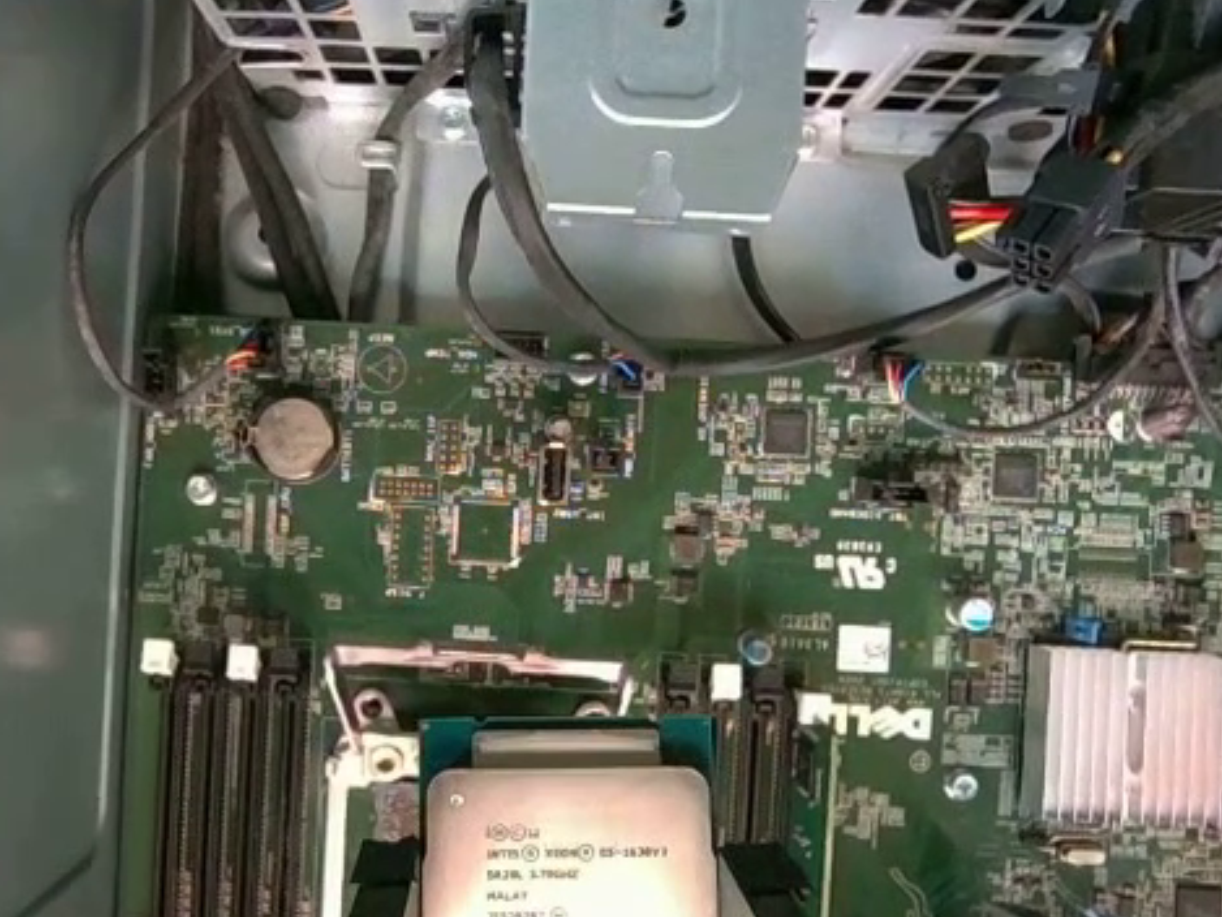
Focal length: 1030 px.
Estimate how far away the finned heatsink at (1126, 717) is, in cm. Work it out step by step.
True size ≈ 4.1 cm
Opposite edges: (1122, 824), (1129, 652)
Apparent size = √((1129 - 1122)² + (824 - 652)²) = 172 px
Depth = focal length · true size / apparent size = 1030 · 4.1 / 172 = 24.6 cm
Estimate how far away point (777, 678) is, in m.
0.251
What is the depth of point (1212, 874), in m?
0.257
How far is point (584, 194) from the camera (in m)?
0.178
